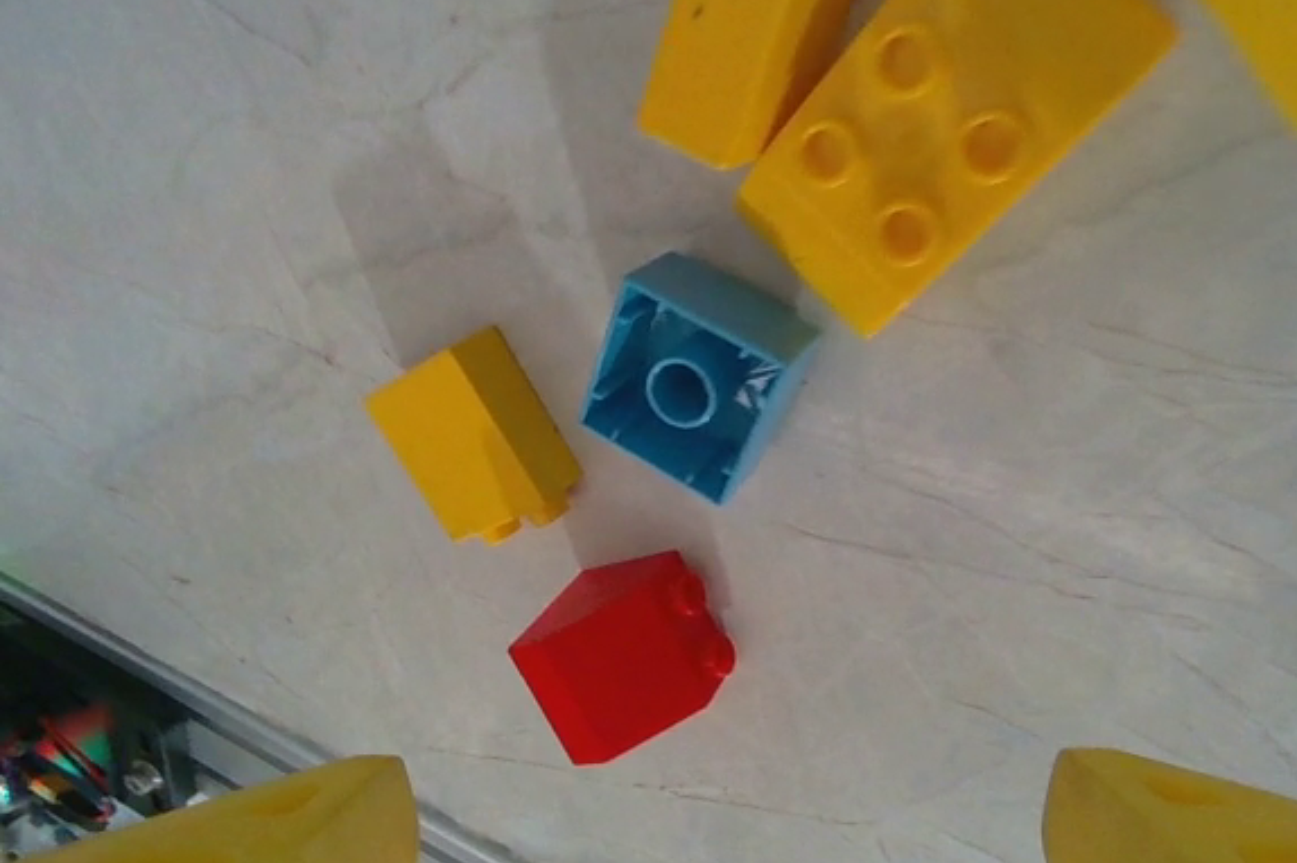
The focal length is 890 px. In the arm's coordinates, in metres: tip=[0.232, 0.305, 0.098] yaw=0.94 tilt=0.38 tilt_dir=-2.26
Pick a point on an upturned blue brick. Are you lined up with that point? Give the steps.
Upturned blue brick: pixel (697, 376)
Spot straight below the gripper: (898, 463)
Offset right in the image: about -0.035 m
Offset up in the image: about 0.017 m
Image right, in the arm's axes = (cos(yaw), sin(yaw)) = (cos(0.94), sin(0.94)) = (0.590, 0.808)
Image up, in the arm's axes = (-sin(yaw), cos(yaw)) = (-0.808, 0.590)
Move = offset right * image right + offset up * image up = -0.035 * (0.590, 0.808) + 0.017 * (-0.808, 0.590) = (-0.034, -0.018) m
New position = tip + move = (0.232, 0.305) + (-0.034, -0.018) = (0.198, 0.287) m
Distance to move = sqrt((-0.034)^2 + (-0.018)^2) = 0.038 m
Lined up (within 0.02 m)? 0.038 >= 0.02, so no
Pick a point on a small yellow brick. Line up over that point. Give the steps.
Small yellow brick: pixel (475, 432)
Spot straight below the gripper: (898, 463)
Offset right in the image: about -0.085 m
Offset up in the image: about -0.002 m
Image right, in the arm's axes = (cos(yaw), sin(yaw)) = (cos(0.94), sin(0.94)) = (0.590, 0.808)
Image up, in the arm's axes = (-sin(yaw), cos(yaw)) = (-0.808, 0.590)
Move = offset right * image right + offset up * image up = -0.085 * (0.590, 0.808) + (-0.002) * (-0.808, 0.590) = (-0.049, -0.070) m
New position = tip + move = (0.232, 0.305) + (-0.049, -0.070) = (0.183, 0.235) m
Distance to move = sqrt((-0.049)^2 + (-0.070)^2) = 0.085 m
Lined up already (within 0.02 m)? 0.085 >= 0.02, so no
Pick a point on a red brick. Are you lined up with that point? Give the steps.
Red brick: pixel (624, 660)
Spot straight below the gripper: (898, 463)
Offset right in the image: about -0.051 m
Offset up in the image: about -0.046 m
Image right, in the arm's axes = (cos(yaw), sin(yaw)) = (cos(0.94), sin(0.94)) = (0.590, 0.808)
Image up, in the arm's axes = (-sin(yaw), cos(yaw)) = (-0.808, 0.590)
Move = offset right * image right + offset up * image up = -0.051 * (0.590, 0.808) + (-0.046) * (-0.808, 0.590) = (0.007, -0.068) m
New position = tip + move = (0.232, 0.305) + (0.007, -0.068) = (0.239, 0.237) m
Distance to move = sqrt(0.007^2 + (-0.068)^2) = 0.068 m
Lined up (within 0.02 m)? 0.068 >= 0.02, so no
